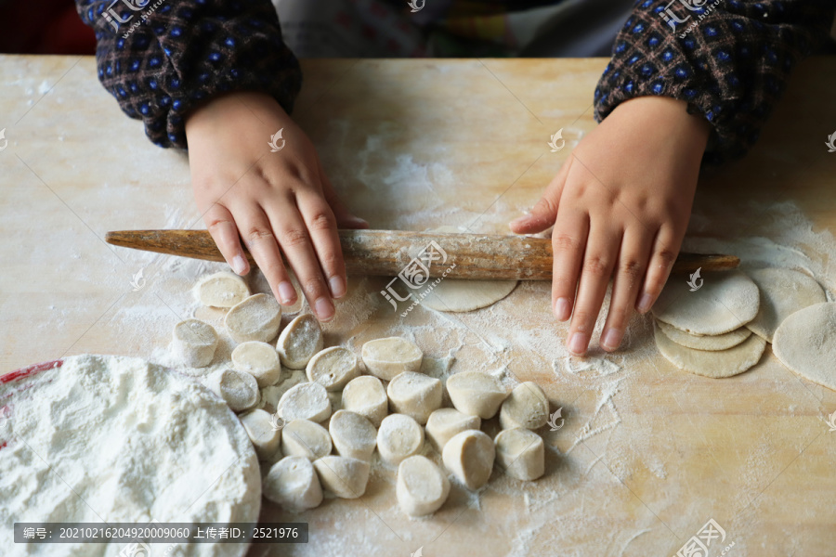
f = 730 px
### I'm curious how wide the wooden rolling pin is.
Looks like 2.0 centimetres.

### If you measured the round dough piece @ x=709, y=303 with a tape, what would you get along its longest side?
It comes to about 5.5 centimetres.

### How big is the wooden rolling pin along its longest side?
Roughly 33.1 centimetres.

